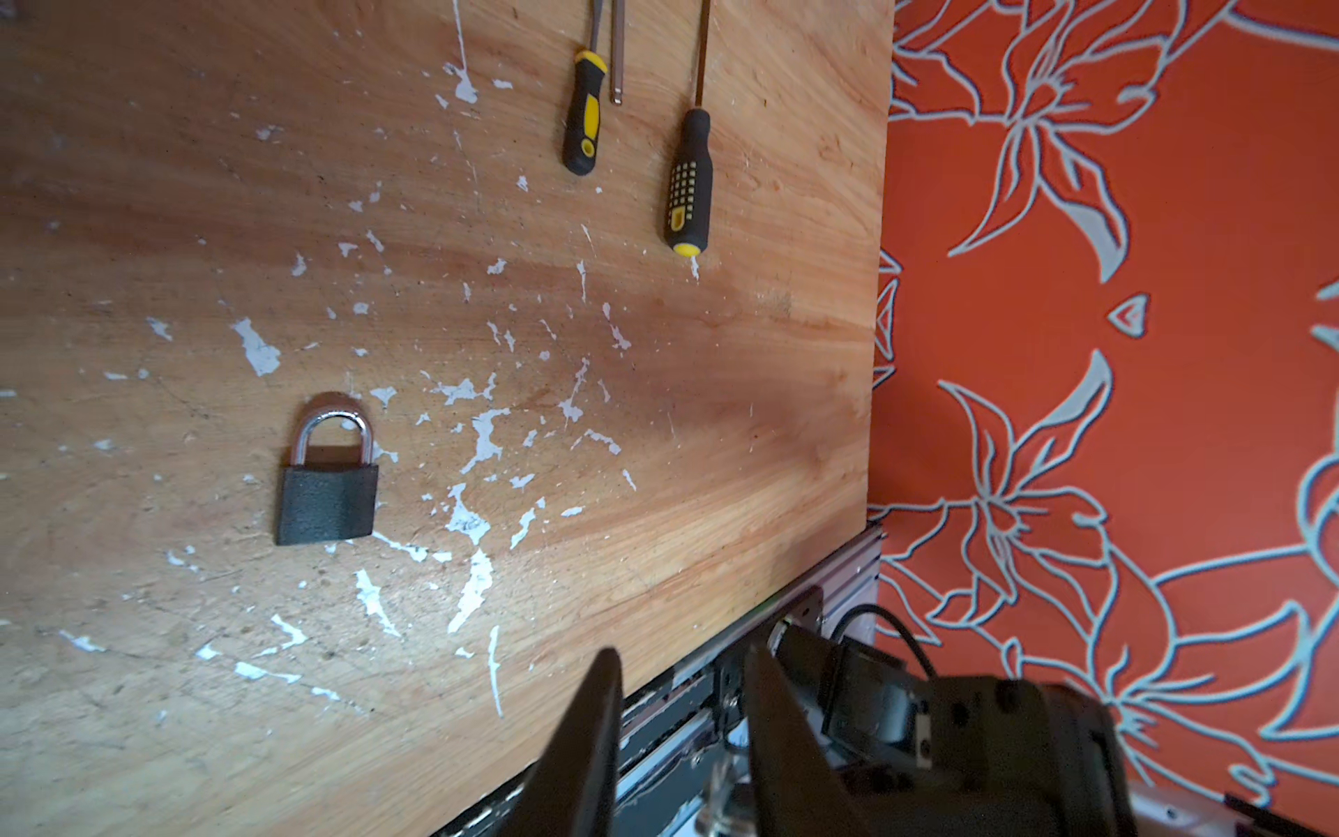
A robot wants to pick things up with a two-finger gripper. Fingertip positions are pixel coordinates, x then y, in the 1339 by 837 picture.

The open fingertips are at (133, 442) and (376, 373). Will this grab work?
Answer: No

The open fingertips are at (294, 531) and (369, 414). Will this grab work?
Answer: No

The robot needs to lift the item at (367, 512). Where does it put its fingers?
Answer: [[242, 469], [402, 470]]

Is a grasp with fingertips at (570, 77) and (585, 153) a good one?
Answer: No

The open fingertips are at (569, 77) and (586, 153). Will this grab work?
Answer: No

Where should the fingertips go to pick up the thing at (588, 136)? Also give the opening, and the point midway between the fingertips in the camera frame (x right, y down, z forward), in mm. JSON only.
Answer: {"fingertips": [[550, 98], [603, 133]], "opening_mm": 36, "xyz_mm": [-58, -151, 266]}

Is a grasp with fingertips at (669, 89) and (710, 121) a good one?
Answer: No

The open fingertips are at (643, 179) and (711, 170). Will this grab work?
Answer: Yes

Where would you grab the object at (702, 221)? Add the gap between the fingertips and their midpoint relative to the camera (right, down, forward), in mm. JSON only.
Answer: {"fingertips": [[645, 250], [698, 259]], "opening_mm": 53, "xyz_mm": [-5, -96, 327]}

